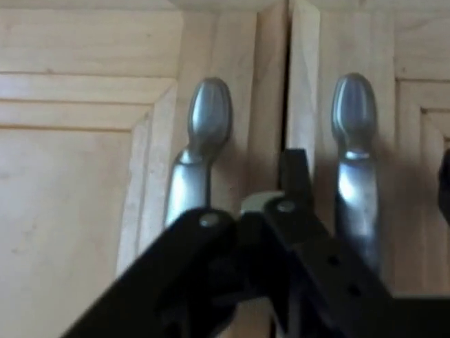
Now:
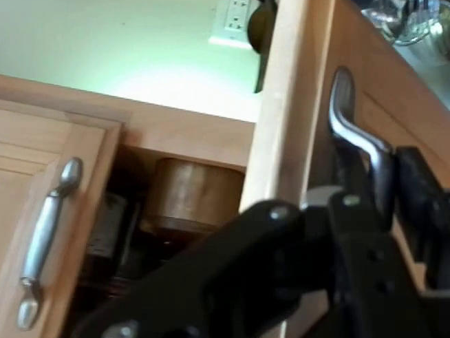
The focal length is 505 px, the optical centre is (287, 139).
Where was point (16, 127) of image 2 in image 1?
[80, 37]
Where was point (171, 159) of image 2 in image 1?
hidden
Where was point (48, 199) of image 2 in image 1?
[177, 171]
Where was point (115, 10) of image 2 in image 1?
out of view
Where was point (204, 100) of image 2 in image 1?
hidden
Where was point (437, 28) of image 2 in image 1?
out of view
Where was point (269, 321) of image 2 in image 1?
on the gripper
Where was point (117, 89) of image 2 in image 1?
hidden
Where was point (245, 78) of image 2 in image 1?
out of view
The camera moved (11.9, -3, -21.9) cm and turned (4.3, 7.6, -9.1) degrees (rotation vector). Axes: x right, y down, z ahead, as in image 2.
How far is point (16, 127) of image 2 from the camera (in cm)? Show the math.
Same point in image 1: (80, 37)
Lens distortion: small
Corrected for the turn = (80, 37) rotated by (-4.3, -7.6, 9.1) degrees = (18, 32)
Parallax in y = 32 − 127 = -95 px
Pixels from centre = 32 − 139 = -107 px
Depth = (focal length × move down − pixels from centre × move ahead) / parallax = (505 × (-3) − (-107) × (-21.9)) / (-95) = (-1515 − 2343.3) / (-95) = -3858.3 / (-95) = 40.6 cm
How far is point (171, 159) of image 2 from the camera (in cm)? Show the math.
Same point in image 1: hidden, so can't triangulate
Estimated depth ≈ 46.7 cm
